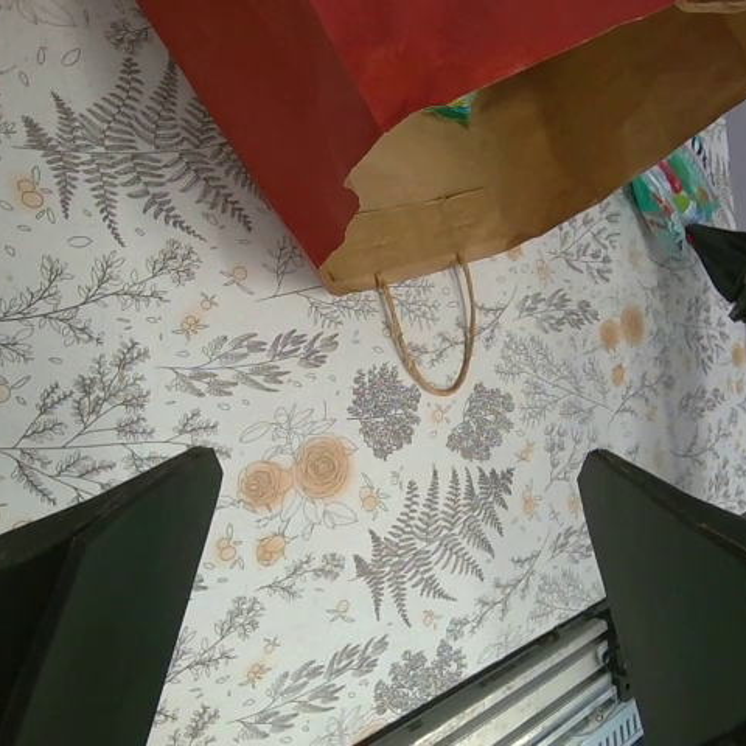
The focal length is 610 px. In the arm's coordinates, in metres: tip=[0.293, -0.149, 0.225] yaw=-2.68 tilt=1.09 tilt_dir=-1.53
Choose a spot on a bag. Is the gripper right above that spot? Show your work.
Bag: pixel (533, 148)
Spot straight below the gripper: (152, 437)
Error right in the picture ≈ 0.248 m
Error up in the picture ≈ 0.209 m
Picture right, in the arm's axes = (cos(yaw), sin(yaw)) = (cos(-2.68), sin(-2.68)) = (-0.895, -0.445)
Picture up, in the arm's axes = (-sin(yaw), cos(yaw)) = (0.445, -0.895)
Move = error right × picture right + error up × picture up = 0.248 × (-0.895, -0.445) + 0.209 × (0.445, -0.895) = (-0.129, -0.297) m
Goal = tip + move = (0.293, -0.149) + (-0.129, -0.297) = (0.164, -0.446) m
Length of the move = √((-0.129)² + (-0.297)²) = 0.324 m
Lined up (within 0.02 m)? 0.324 ≥ 0.02, so no
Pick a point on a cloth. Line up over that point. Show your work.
Cloth: pixel (397, 467)
Spot straight below the gripper: (152, 437)
Error right in the picture ≈ 0.159 m
Error up in the picture ≈ -0.022 m
Picture right, in the arm's axes = (cos(yaw), sin(yaw)) = (cos(-2.68), sin(-2.68)) = (-0.895, -0.445)
Picture up, in the arm's axes = (-sin(yaw), cos(yaw)) = (0.445, -0.895)
Move = error right × picture right + error up × picture up = 0.159 × (-0.895, -0.445) + (-0.022) × (0.445, -0.895) = (-0.152, -0.051) m
Goal = tip + move = (0.293, -0.149) + (-0.152, -0.051) = (0.141, -0.200) m
Length of the move = √((-0.152)² + (-0.051)²) = 0.160 m
Lined up before the move (within 0.02 m)? 0.160 ≥ 0.02, so no
